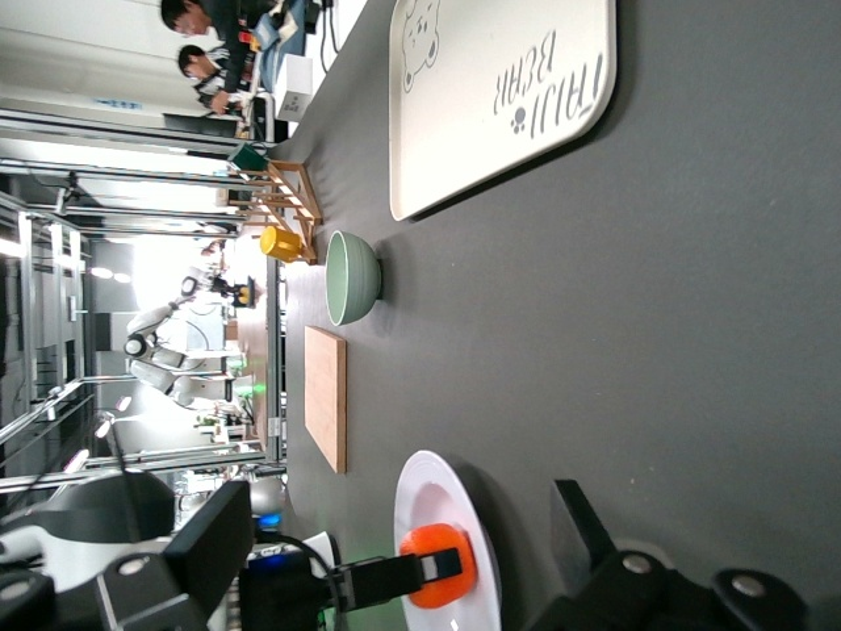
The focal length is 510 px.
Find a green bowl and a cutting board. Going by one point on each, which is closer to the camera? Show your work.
Green bowl: pixel (355, 279), depth ≈ 65.7 cm
Cutting board: pixel (325, 349), depth ≈ 98.3 cm
Compare the depths: 65.7 < 98.3
Closer: green bowl
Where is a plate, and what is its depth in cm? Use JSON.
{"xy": [434, 496], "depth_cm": 49.0}
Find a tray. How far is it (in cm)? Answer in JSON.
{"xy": [497, 82], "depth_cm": 41.6}
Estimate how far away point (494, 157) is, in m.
0.421
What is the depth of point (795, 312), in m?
0.208
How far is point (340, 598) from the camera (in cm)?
38.5
